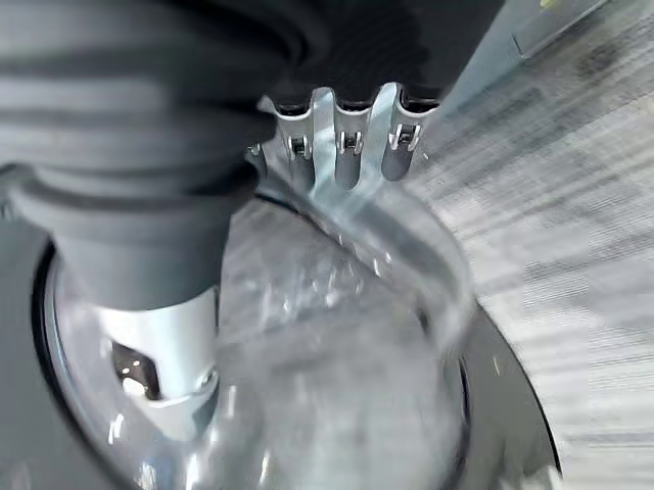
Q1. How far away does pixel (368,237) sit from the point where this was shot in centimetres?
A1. Roughly 22.2 centimeters

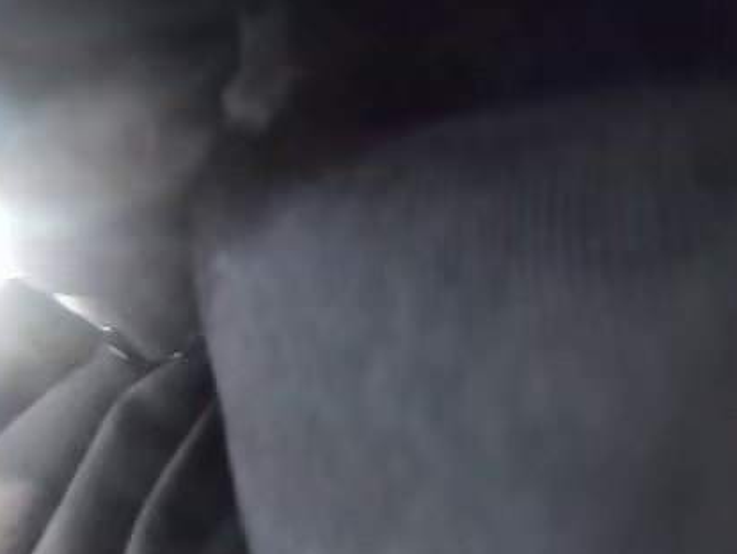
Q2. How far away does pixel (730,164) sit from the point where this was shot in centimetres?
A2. Roughly 4.9 centimeters

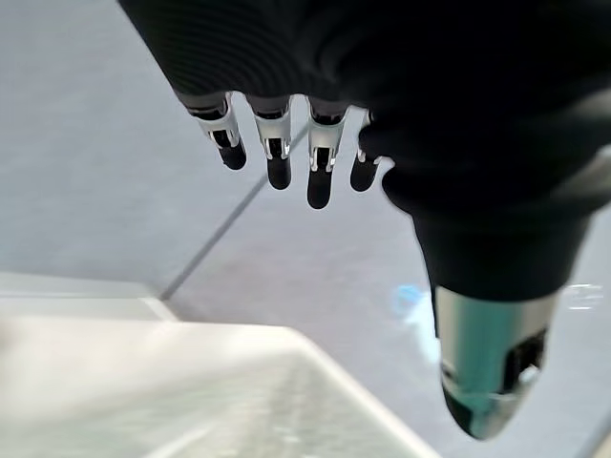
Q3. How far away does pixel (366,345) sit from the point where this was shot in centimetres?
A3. Roughly 44.3 centimeters

